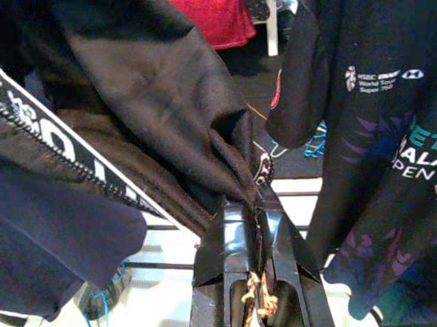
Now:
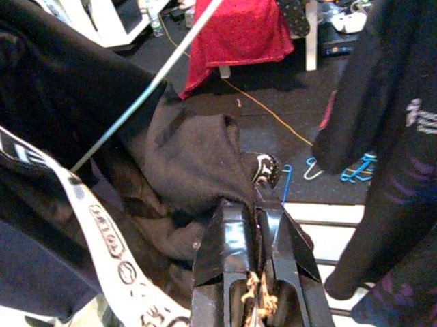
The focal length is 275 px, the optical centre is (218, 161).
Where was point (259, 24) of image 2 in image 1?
[221, 7]
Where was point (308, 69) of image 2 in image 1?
[270, 54]
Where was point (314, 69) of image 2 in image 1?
[276, 54]
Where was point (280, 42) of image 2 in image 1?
[243, 26]
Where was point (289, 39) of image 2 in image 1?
[250, 23]
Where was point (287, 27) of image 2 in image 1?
[248, 11]
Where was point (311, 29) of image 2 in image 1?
[271, 14]
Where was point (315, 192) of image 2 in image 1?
[282, 168]
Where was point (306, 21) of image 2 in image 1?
[266, 5]
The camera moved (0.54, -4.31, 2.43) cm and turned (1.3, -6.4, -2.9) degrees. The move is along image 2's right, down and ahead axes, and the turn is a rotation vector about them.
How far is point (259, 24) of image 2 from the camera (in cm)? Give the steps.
Match in image 1: (221, 7)
Lens distortion: small
Corrected for the turn = (221, 7) rotated by (-1.3, 6.4, 2.9) degrees = (259, 15)
Parallax in y = 15 − 24 = -9 px, too small to triangulate
Depth ≈ 104.7 cm
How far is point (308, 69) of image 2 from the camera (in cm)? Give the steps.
Match in image 1: (270, 54)
Lens distortion: small
Corrected for the turn = (270, 54) rotated by (-1.3, 6.4, 2.9) degrees = (307, 62)
Parallax in y = 62 − 69 = -7 px, too small to triangulate
Depth ≈ 132.1 cm
